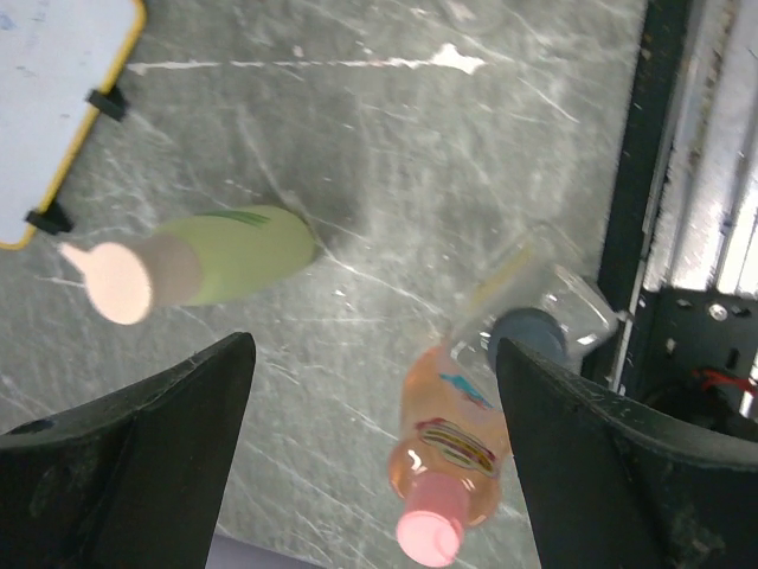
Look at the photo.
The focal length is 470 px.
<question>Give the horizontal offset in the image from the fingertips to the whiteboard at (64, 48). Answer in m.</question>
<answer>0.273 metres left</answer>
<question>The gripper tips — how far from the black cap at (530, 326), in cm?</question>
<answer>8.3 centimetres</answer>
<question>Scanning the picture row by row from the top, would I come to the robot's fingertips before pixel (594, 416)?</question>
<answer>Yes</answer>
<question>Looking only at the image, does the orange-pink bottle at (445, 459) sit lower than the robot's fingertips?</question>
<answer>Yes</answer>
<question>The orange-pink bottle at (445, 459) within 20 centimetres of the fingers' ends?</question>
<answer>Yes</answer>
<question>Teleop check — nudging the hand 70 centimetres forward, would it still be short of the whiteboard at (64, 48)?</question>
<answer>No</answer>
